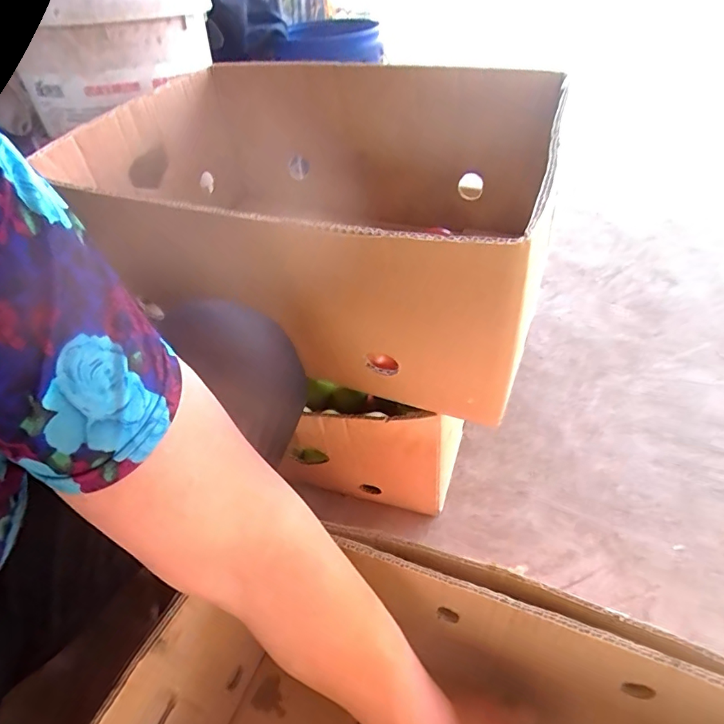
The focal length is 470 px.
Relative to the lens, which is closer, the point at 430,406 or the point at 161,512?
the point at 161,512

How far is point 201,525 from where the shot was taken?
0.743 ft

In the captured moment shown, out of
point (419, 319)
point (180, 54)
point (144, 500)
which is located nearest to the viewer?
point (144, 500)

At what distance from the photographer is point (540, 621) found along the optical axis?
33.1 cm

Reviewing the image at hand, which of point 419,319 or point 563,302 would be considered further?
point 563,302

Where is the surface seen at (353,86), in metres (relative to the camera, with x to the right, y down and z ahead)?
(-0.011, -0.358, 0.609)

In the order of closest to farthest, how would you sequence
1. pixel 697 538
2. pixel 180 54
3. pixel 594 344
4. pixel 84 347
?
pixel 84 347, pixel 697 538, pixel 180 54, pixel 594 344

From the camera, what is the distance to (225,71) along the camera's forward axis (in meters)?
0.69

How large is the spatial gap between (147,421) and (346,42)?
4.290 ft

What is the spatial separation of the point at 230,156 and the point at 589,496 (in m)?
0.75

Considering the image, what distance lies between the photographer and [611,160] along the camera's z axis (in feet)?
2.94

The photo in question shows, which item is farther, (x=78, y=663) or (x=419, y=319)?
(x=78, y=663)

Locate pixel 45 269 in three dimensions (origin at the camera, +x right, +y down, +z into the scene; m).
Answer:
(-0.122, -0.035, 0.180)

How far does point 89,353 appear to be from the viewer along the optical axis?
0.634 ft

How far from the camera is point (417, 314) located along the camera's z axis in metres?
0.37

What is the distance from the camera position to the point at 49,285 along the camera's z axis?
18.0cm

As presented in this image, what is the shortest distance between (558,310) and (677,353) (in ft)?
0.68

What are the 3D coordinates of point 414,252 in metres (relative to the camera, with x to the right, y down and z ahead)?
(0.036, -0.075, 0.321)

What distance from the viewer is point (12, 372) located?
17.7cm

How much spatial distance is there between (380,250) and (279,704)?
1.484ft

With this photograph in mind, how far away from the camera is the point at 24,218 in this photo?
17.4 centimetres

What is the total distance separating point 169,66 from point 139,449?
0.67 m

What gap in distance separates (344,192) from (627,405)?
548mm
